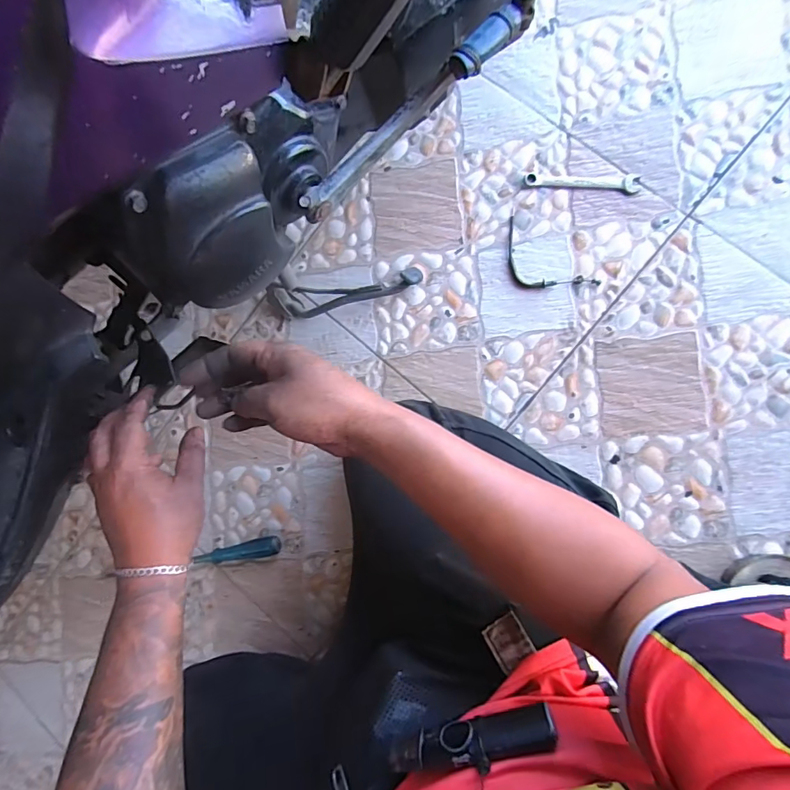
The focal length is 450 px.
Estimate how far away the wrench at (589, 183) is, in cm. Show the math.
Opposite edges: (522, 182), (640, 184)
Actual size across the line of sight ≈ 15.8 cm
Size in the image = sqrt((640 - 522)^2 + (184 - 182)^2) = 118 px
Depth = focal length * actual size / size in the image = 450 * 15.8 / 118 = 60.3 cm
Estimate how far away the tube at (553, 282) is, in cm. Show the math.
Opposite edges: (508, 217), (598, 285)
Actual size across the line of sight ≈ 15.2 cm
Size in the image = sqrt((598 - 508)^2 + (285 - 217)^2) = 113 px
Depth = focal length * actual size / size in the image = 450 * 15.2 / 113 = 60.5 cm
